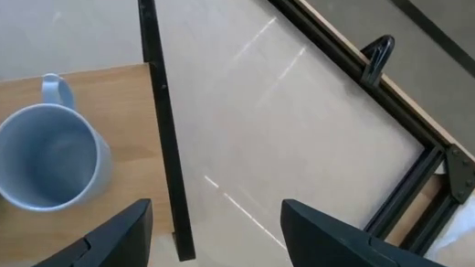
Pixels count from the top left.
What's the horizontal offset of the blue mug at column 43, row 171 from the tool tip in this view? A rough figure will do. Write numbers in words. Left: one hundred seventy-three millimetres
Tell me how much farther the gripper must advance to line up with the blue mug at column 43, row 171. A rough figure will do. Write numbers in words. One hundred ninety-two millimetres
